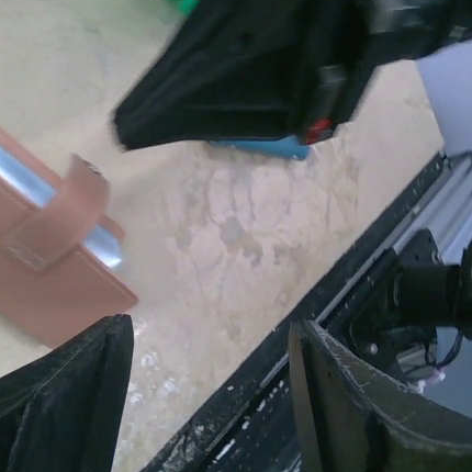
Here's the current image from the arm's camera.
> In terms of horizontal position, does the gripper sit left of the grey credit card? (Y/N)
N
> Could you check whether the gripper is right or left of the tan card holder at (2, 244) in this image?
right
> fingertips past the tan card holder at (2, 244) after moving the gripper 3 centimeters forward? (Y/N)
N
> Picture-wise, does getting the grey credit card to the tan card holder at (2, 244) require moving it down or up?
down
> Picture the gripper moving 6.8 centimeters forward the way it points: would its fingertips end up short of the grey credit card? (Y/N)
Y
